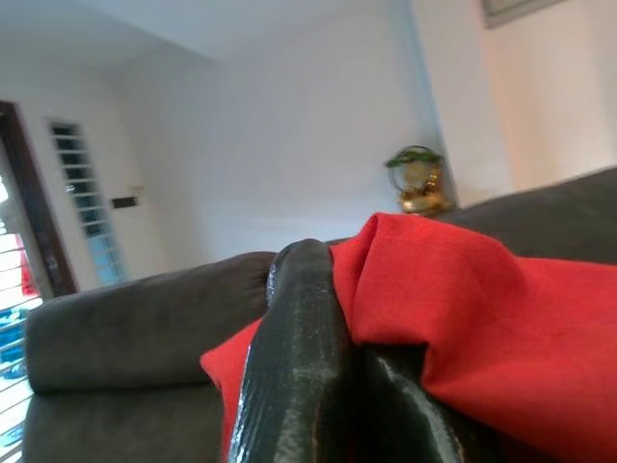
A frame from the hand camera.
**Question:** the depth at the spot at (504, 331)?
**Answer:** 2.4 inches

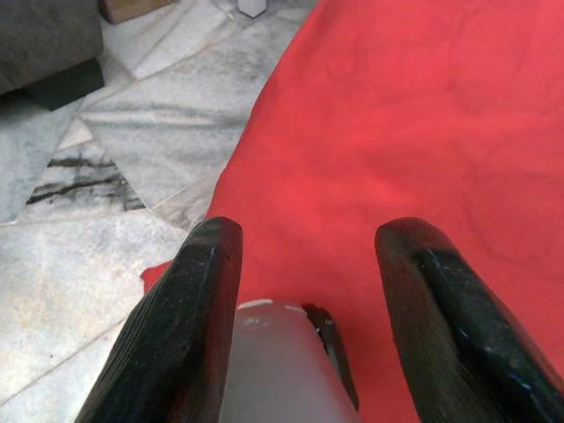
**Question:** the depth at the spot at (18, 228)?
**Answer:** 22.5 inches

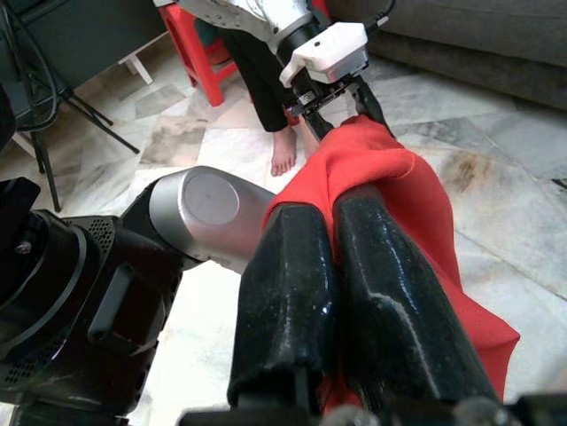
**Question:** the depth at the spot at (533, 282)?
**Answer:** 31.2 inches

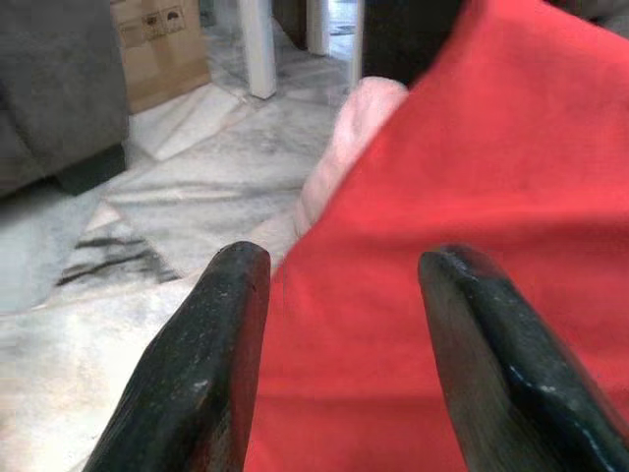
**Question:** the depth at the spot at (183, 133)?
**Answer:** 34.6 inches

